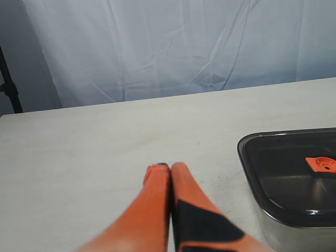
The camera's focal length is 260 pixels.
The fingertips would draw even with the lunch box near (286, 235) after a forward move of 10.3 centimeters.
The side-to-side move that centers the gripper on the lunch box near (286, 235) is 11.8 centimeters right.
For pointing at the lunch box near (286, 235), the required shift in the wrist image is down.
